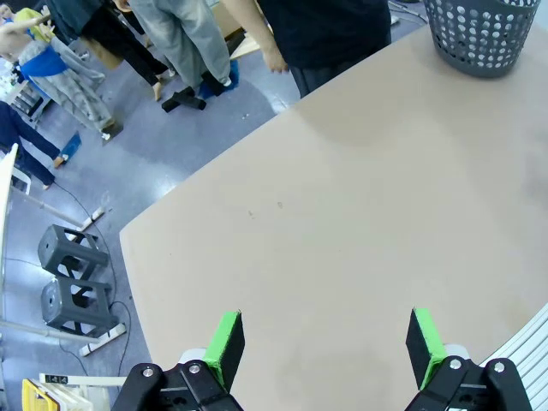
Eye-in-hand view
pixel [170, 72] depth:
93 in
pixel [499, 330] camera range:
13 in
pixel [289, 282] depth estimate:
19 in
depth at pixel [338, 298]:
17 in
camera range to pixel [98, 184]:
83 in
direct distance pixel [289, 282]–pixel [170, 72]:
96 in
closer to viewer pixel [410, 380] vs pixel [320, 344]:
pixel [410, 380]
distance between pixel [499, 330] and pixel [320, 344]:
11 in
